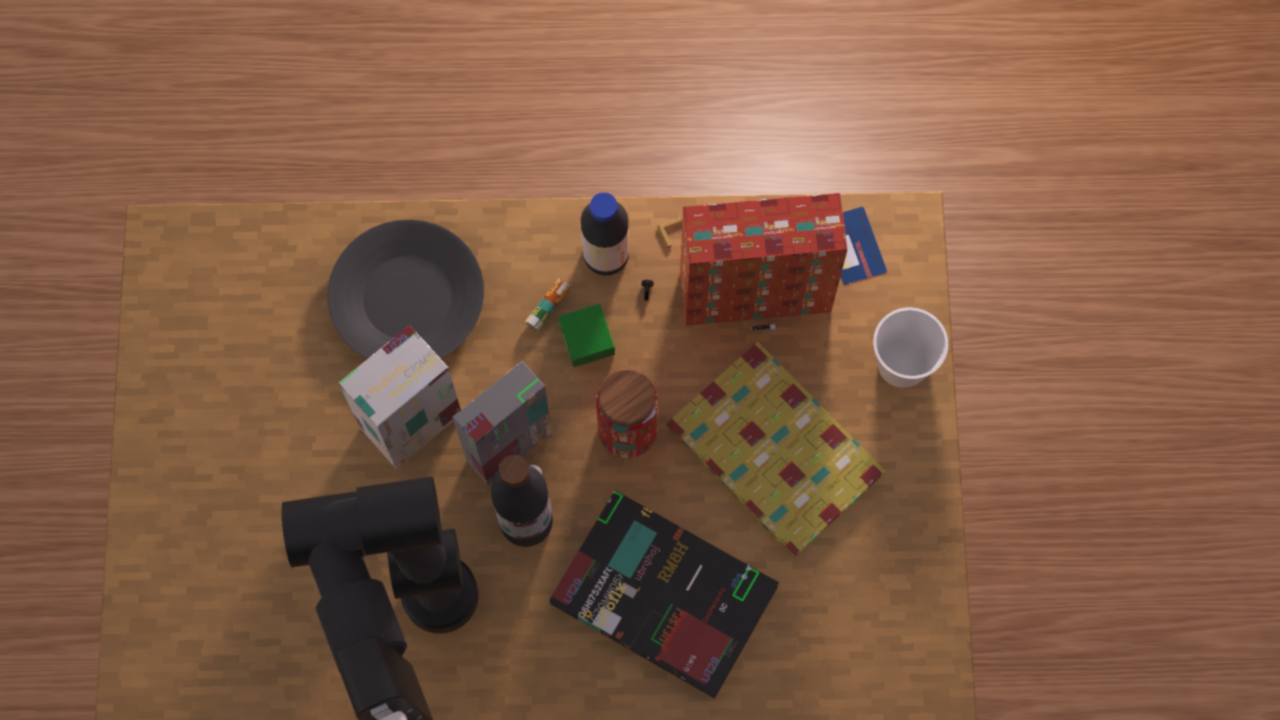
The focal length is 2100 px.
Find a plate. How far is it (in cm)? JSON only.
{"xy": [405, 287], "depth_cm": 242.5}
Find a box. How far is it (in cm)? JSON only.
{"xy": [402, 396], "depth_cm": 220.4}
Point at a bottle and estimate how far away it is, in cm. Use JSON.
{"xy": [605, 235], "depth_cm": 232.2}
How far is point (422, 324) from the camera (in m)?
2.411
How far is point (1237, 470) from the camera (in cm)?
318.6
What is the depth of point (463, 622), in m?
2.294
